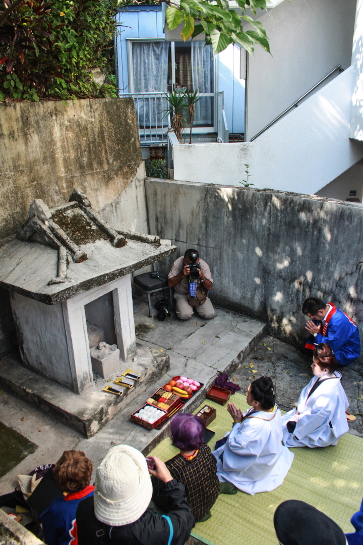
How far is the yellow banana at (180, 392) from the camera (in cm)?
531.6
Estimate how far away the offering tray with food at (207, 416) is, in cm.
508.2
